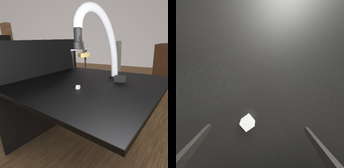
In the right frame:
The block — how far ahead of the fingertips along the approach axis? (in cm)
12 cm
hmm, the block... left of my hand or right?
left
